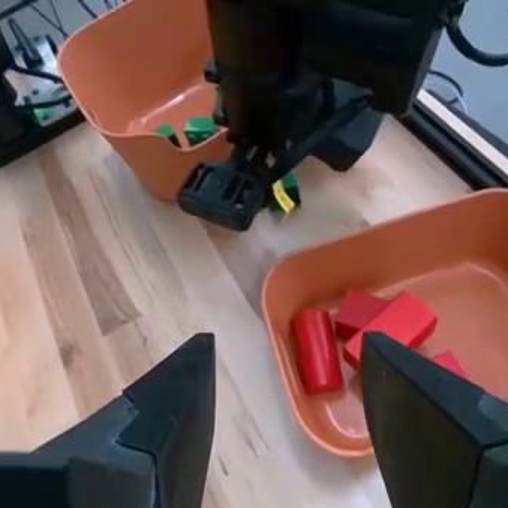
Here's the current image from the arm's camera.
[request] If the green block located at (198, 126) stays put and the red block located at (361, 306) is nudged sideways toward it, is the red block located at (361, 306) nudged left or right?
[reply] Left.
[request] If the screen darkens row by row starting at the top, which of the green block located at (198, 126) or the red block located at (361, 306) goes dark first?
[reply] The green block.
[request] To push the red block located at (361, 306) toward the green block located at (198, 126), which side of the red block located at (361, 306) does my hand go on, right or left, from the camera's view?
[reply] Right.
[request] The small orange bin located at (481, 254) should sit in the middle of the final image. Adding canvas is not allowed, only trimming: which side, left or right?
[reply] Left.
